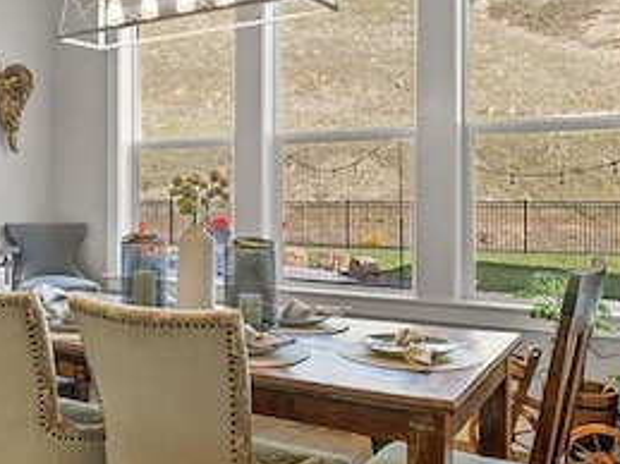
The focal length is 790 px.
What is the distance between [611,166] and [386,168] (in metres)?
1.02

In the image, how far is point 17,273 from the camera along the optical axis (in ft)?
15.2

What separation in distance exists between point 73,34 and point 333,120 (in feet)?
6.16

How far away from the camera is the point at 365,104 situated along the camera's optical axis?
4.33 meters

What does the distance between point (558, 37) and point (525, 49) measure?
147 mm

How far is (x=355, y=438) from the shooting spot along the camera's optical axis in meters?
4.00

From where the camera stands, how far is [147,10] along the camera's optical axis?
2631mm

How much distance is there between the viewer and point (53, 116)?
5.12m

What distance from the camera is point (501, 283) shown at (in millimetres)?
4105

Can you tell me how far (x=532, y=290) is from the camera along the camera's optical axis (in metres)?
3.92

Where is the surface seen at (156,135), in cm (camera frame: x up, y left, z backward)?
(62, 98, -494)

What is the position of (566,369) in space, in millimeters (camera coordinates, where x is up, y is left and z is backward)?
(-293, -532, -1876)

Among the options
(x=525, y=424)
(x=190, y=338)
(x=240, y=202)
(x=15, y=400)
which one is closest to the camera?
(x=190, y=338)

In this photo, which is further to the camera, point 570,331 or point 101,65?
point 101,65

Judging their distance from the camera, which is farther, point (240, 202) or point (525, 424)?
point (240, 202)

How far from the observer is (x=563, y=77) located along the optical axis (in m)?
3.97

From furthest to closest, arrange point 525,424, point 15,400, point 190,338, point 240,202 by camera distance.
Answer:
point 240,202
point 525,424
point 15,400
point 190,338

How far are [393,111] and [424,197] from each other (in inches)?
19.3

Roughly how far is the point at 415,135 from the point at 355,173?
39 cm

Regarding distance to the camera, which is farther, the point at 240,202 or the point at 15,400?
the point at 240,202

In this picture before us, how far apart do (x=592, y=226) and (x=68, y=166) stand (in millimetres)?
3120

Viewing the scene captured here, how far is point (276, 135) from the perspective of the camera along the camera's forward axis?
4537 mm

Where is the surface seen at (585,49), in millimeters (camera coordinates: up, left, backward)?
(847, -1219, -3926)
